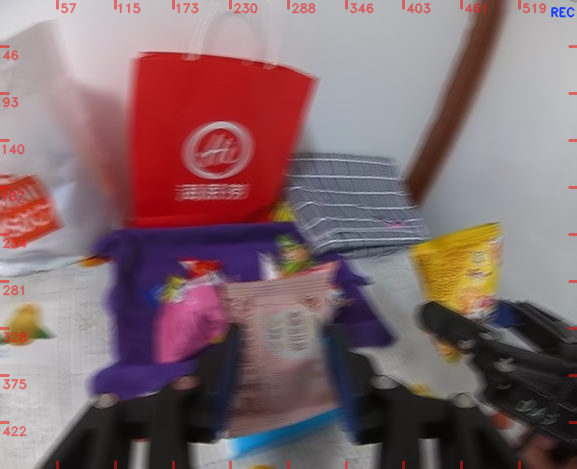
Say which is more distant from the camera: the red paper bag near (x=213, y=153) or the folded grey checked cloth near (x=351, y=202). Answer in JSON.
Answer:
{"result": "folded grey checked cloth"}
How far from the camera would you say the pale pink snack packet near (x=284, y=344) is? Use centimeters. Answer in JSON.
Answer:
{"result_cm": 10.5}
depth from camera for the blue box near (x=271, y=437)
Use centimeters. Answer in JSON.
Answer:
{"result_cm": 18.2}
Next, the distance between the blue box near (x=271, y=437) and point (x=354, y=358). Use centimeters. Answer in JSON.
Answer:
{"result_cm": 16.1}
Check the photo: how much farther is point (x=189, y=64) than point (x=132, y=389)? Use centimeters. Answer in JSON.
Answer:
{"result_cm": 3.6}
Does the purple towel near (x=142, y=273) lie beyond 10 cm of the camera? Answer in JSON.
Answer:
{"result": true}
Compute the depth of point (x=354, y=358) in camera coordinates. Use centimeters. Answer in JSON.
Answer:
{"result_cm": 8.8}
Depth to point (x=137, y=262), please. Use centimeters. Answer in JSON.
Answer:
{"result_cm": 33.5}
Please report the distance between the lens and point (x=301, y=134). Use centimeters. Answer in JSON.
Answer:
{"result_cm": 52.2}
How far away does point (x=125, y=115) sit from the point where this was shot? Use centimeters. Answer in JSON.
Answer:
{"result_cm": 34.3}
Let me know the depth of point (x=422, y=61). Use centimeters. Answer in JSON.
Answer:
{"result_cm": 49.1}
